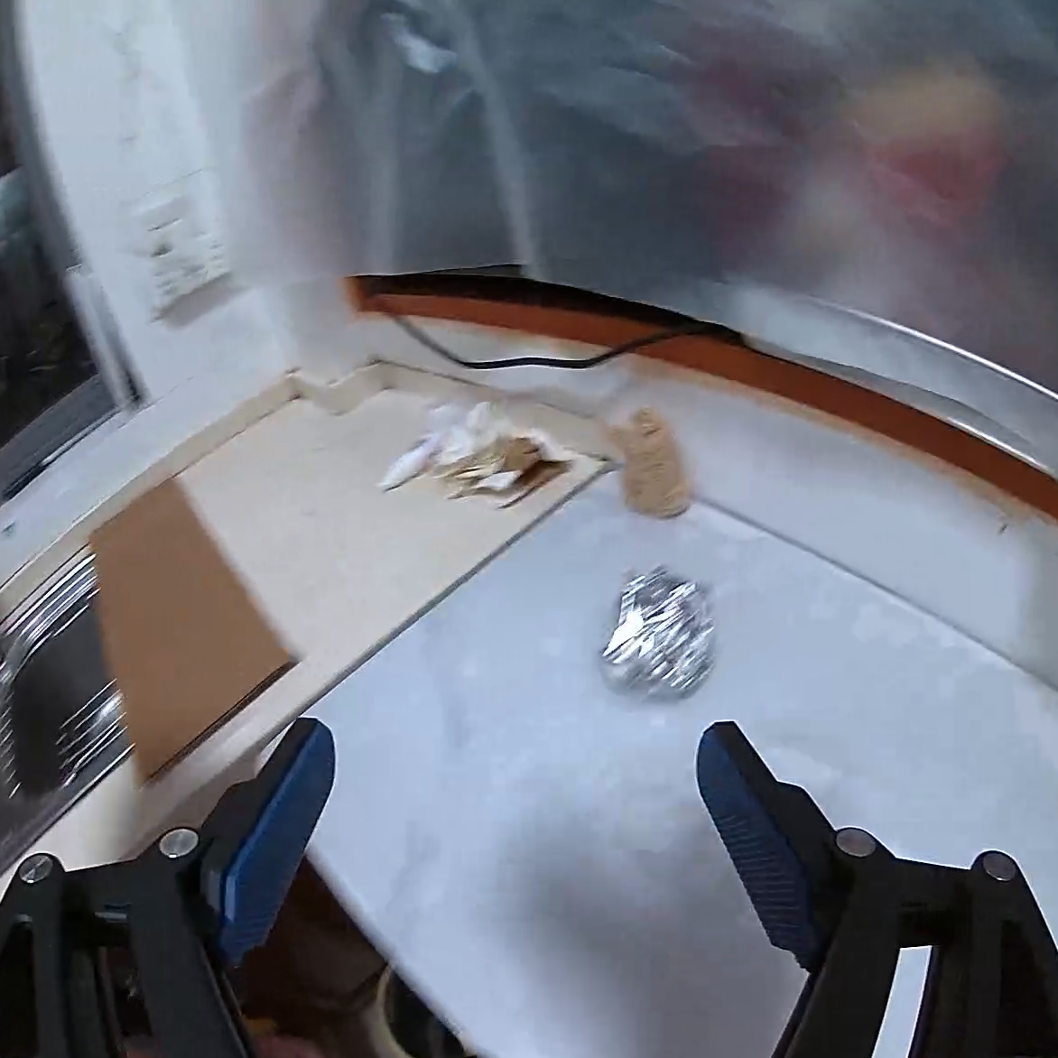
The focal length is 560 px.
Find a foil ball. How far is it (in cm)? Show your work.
Pixel: (659, 637)
Edges: (616, 619), (712, 652)
Apparent size = sqrt((712 - 616)**2 + (652 - 619)**2) = 102 px
Real size ~ 6.8 cm
Depth = focal length * real size / apparent size = 560 * 6.8 / 102 = 37.3 cm
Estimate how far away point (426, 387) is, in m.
0.624
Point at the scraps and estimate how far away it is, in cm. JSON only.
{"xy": [483, 461], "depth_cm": 48.1}
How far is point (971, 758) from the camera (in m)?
0.237
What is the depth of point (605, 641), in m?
0.358
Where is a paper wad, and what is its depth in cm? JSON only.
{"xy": [650, 466], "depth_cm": 39.9}
